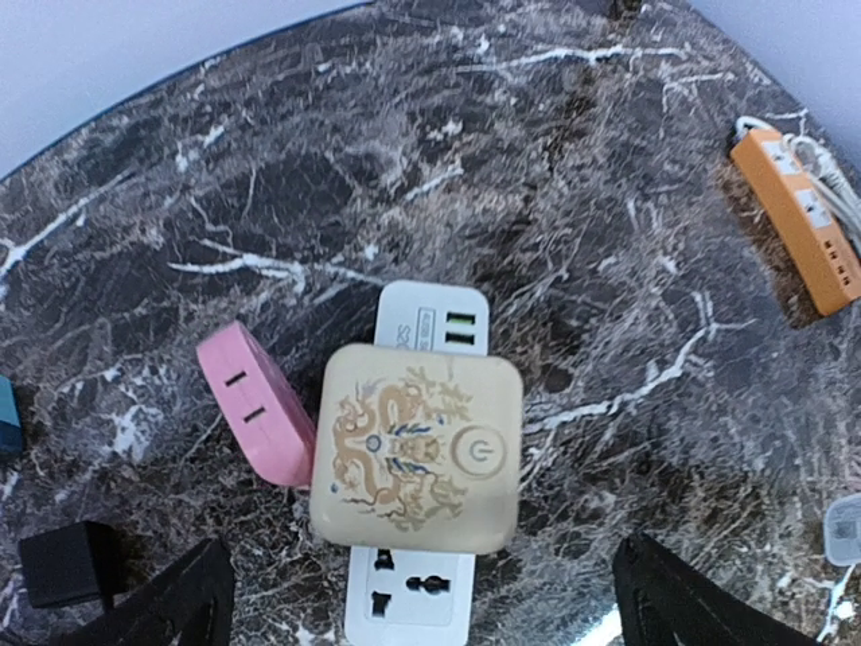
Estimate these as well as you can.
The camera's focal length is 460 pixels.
estimated width of the cream cube adapter = 5.5 cm
depth to the orange power strip = 25.3 cm
the pink plug distance from viewpoint = 12.5 cm
